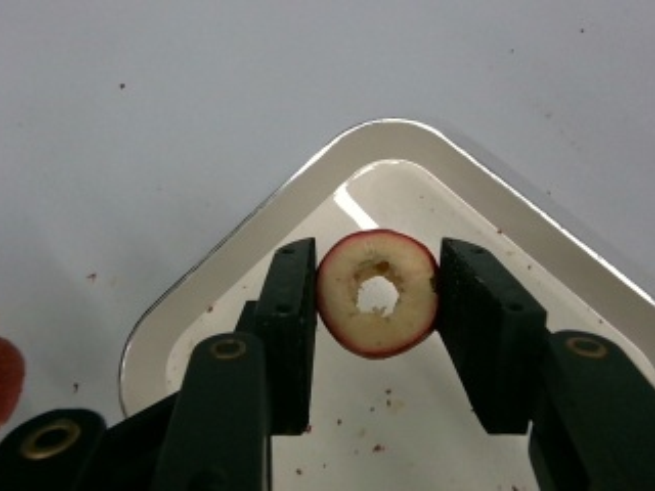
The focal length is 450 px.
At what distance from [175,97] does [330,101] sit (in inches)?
3.17

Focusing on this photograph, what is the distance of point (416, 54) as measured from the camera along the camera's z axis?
0.636ft

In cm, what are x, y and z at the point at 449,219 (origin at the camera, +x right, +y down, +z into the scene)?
(4.5, -1.0, 16.5)

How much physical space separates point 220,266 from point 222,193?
4.0 centimetres

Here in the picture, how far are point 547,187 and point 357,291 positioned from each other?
0.112 meters

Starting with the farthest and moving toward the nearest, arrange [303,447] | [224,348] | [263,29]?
[263,29] > [303,447] > [224,348]

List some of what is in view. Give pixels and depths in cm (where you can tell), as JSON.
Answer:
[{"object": "tray", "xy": [244, 256], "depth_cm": 17.5}, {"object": "ring-shaped fruit slice", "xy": [346, 307]}]

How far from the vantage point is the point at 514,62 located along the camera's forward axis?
0.594ft

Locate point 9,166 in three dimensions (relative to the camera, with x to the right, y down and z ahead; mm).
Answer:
(-165, -41, 234)

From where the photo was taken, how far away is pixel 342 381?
156 millimetres

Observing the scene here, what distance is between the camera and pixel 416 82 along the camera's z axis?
19.0 cm

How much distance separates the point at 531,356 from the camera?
0.220 ft

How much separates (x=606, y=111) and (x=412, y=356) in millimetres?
119

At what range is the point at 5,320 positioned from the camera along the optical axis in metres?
0.204

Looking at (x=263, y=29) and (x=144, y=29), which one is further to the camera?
(x=144, y=29)

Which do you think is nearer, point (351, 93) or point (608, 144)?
point (608, 144)

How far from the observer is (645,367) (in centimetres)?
13.5

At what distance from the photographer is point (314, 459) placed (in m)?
0.151
